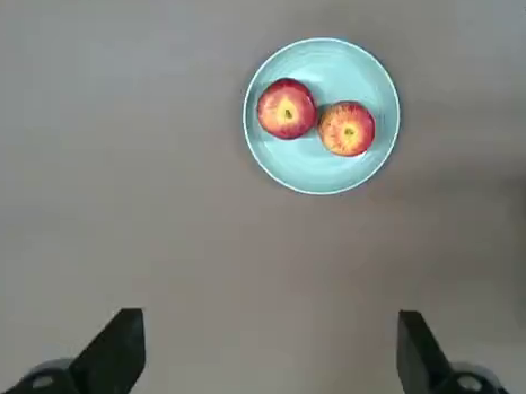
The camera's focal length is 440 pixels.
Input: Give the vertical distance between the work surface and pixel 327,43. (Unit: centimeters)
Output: 1.7 centimetres
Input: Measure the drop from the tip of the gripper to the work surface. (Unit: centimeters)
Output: 44.8 centimetres
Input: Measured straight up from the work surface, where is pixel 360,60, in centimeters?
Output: 1.6 centimetres
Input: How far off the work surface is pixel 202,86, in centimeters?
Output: 0.0 centimetres
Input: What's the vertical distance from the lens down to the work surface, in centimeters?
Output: 59.0 centimetres
